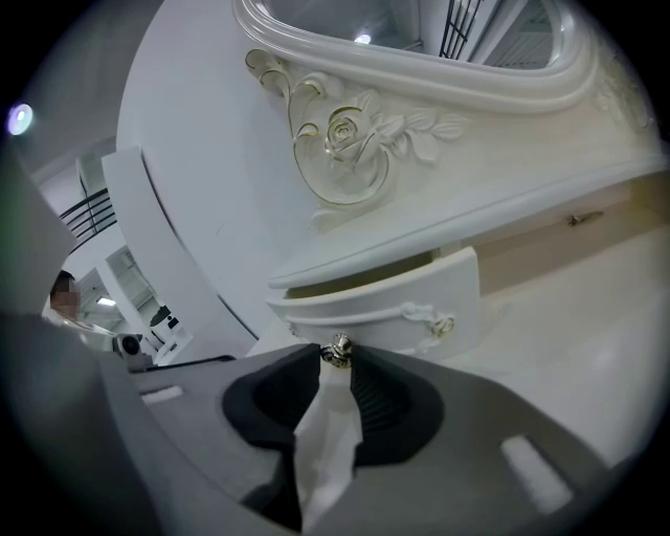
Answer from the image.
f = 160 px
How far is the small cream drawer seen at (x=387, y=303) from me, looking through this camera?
9.3 cm
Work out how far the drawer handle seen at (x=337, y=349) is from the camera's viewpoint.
10.5 cm
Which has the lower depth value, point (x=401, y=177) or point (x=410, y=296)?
point (x=410, y=296)
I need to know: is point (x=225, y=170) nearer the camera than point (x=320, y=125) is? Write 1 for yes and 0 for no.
0
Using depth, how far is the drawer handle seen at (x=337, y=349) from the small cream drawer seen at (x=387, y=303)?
4.9 cm
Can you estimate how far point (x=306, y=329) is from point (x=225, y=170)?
41.3 cm
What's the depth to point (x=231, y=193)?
33.0 cm
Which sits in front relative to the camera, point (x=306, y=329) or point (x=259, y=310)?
point (x=306, y=329)
